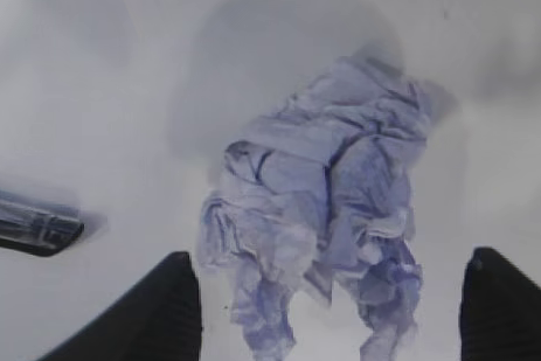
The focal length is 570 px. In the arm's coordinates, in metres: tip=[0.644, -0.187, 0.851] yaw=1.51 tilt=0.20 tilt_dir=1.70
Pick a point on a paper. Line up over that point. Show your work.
Paper: pixel (321, 195)
Going straight down, the gripper lands at: (316, 235)
Gap right in the image ≈ 0.001 m
Gap up in the image ≈ 0.009 m
Image right, in the arm's axes = (cos(yaw), sin(yaw)) = (cos(1.51), sin(1.51)) = (0.061, 0.998)
Image up, in the arm's axes = (-sin(yaw), cos(yaw)) = (-0.998, 0.061)
Move = gap right × image right + gap up × image up = 0.001 × (0.061, 0.998) + 0.009 × (-0.998, 0.061) = (-0.009, 0.002) m
New position = tip + move = (0.644, -0.187) + (-0.009, 0.002) = (0.635, -0.185) m
Distance to move = √((-0.009)² + 0.002²) = 0.009 m
Lined up to begin with (within 0.02 m)? 0.009 < 0.02, so yes
